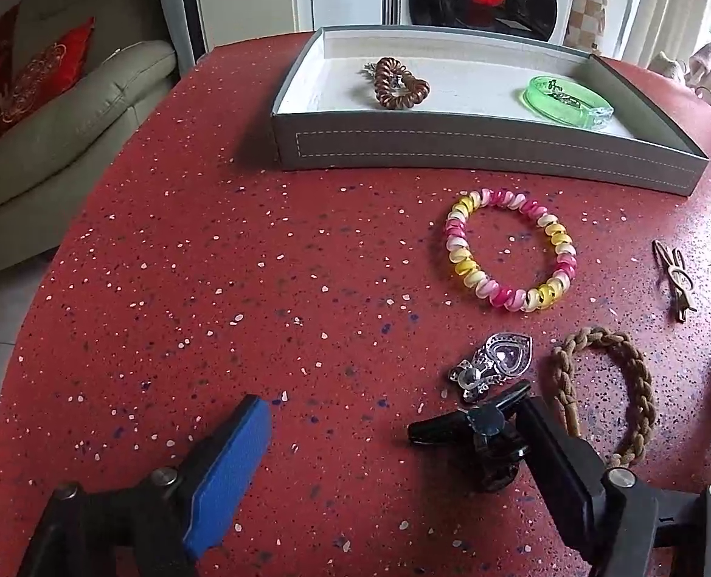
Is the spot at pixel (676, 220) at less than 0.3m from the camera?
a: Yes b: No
a: Yes
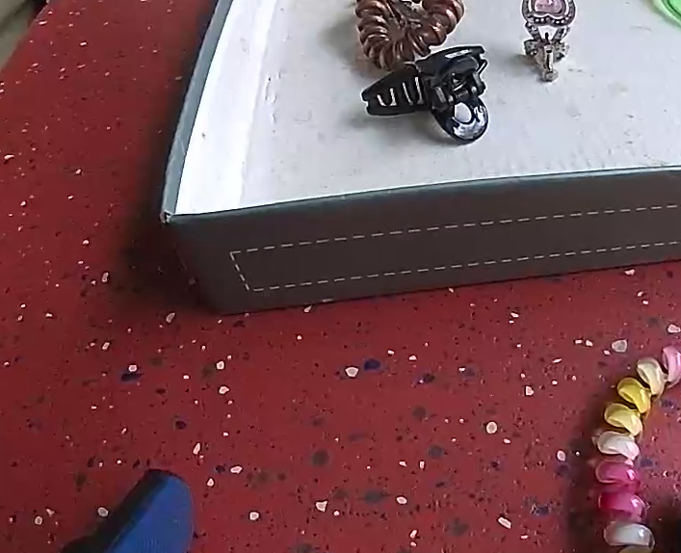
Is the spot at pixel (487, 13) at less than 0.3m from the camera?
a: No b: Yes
b: Yes
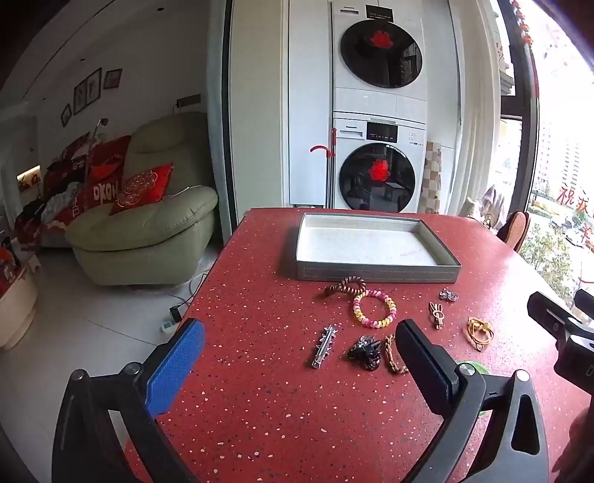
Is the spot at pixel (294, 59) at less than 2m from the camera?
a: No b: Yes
b: Yes
